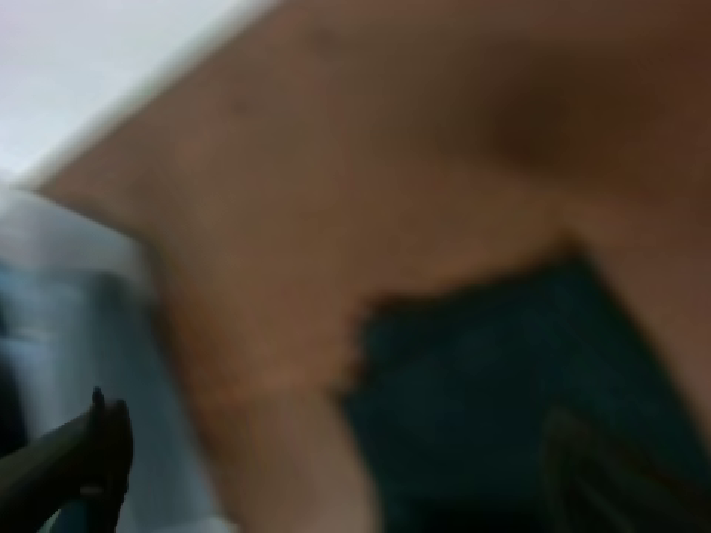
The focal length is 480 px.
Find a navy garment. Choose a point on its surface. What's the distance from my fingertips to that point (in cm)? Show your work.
Where the fingertips would meet: at (335, 440), depth: about 9.5 cm
Navy garment: at (523, 347), depth: about 29.5 cm
Ahead = object depth - fingertip depth = 29.5 - 9.5 = 20.0 cm
Right of the fingertips: about 11.5 cm
Down from the fingertips: about 1.6 cm
Distance = sqrt(ahead^2 + right^2 + down^2) = sqrt(20.0^2 + 11.5^2 + 1.6^2) = 23.1 cm
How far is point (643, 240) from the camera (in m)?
0.278
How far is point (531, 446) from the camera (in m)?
0.282
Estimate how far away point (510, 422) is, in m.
0.290
